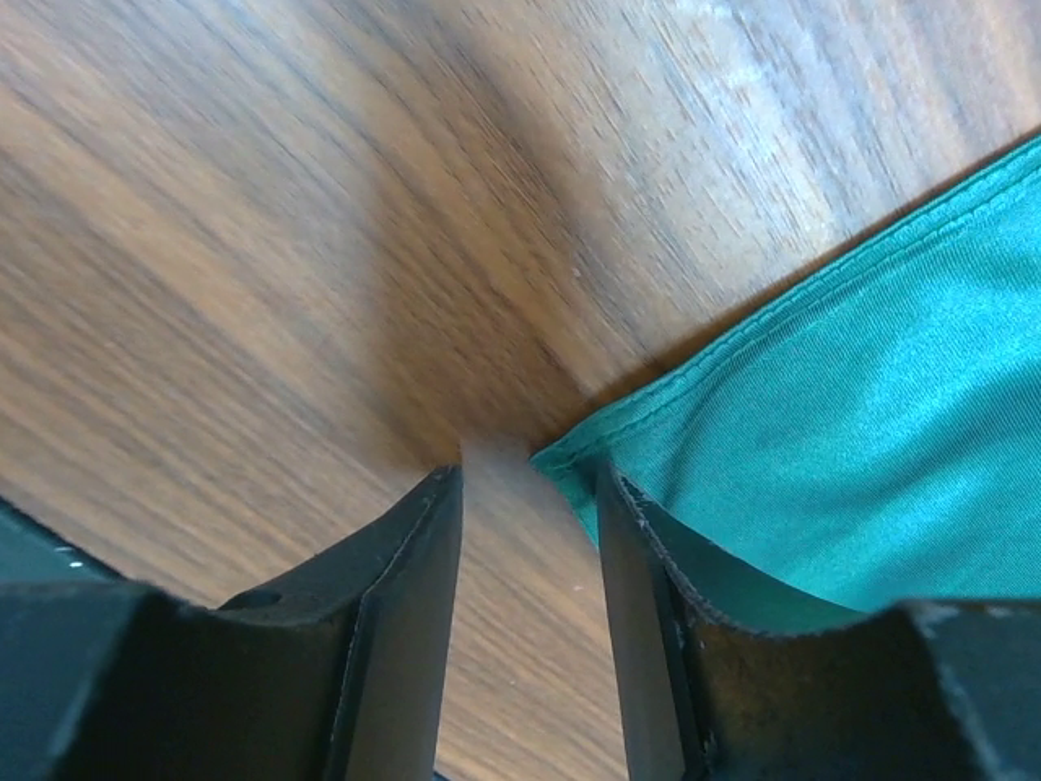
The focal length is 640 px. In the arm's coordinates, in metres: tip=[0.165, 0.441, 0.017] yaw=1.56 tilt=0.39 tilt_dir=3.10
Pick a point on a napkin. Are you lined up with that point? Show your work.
Napkin: at (846, 392)
Going straight down, the gripper lands at: (527, 467)
Error right in the picture ≈ 0.072 m
Error up in the picture ≈ 0.021 m
Picture right, in the arm's axes = (cos(yaw), sin(yaw)) = (cos(1.56), sin(1.56)) = (0.011, 1.000)
Picture up, in the arm's axes = (-sin(yaw), cos(yaw)) = (-1.000, 0.011)
Move = error right × picture right + error up × picture up = 0.072 × (0.011, 1.000) + 0.021 × (-1.000, 0.011) = (-0.020, 0.072) m
Goal = tip + move = (0.165, 0.441) + (-0.020, 0.072) = (0.145, 0.513) m
Length of the move = √((-0.020)² + 0.072²) = 0.075 m
Lined up (within 0.02 m)? 0.075 ≥ 0.02, so no
